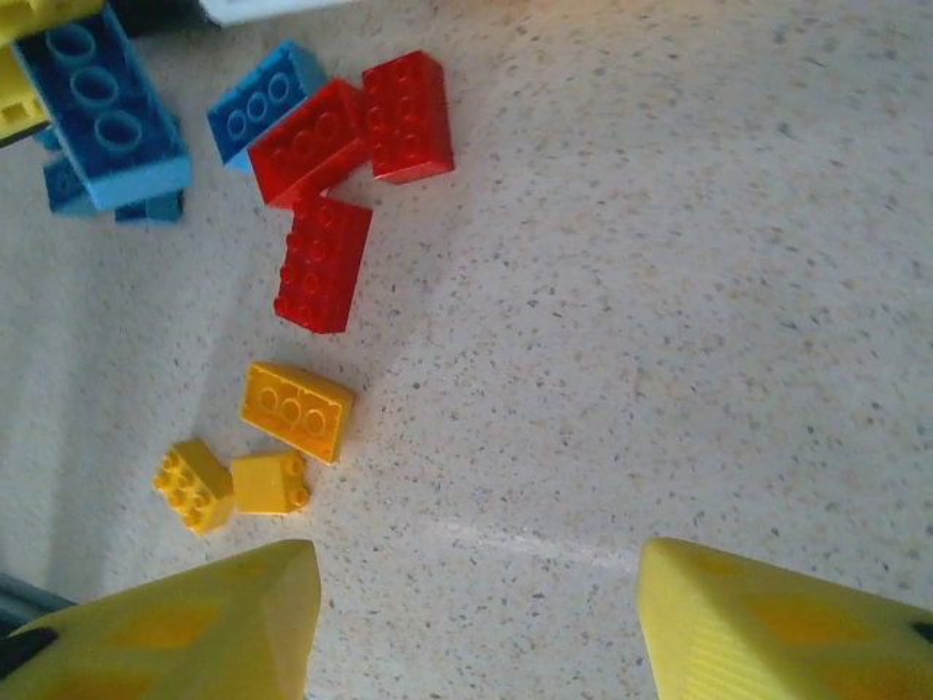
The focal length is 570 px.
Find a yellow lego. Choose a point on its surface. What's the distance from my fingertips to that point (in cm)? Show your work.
Where the fingertips would meet: at (477, 567), depth ≈ 9.3 cm
Yellow lego: at (302, 409), depth ≈ 28.3 cm
Ahead = object depth − fingertip depth = 28.3 − 9.3 = 19.0 cm
Right of the fingertips ≈ -8.4 cm
Down from the fingertips ≈ -0.8 cm
Total distance = √(ahead² + right² + down²) = √(19.0² + (-8.4)² + (-0.8)²) = 20.8 cm
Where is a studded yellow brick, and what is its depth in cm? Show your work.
Location: (196, 484)
Opposite edges: (167, 453), (226, 520)
Apparent size = √((226 − 167)² + (520 − 453)²) = 89 px
Physical size ≈ 5.2 cm
Distance = focal length × physical size ÷ apparent size = 570 × 5.2 ÷ 89 = 33.3 cm
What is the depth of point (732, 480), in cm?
21.5
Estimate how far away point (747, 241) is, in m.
0.206
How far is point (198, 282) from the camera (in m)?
0.340
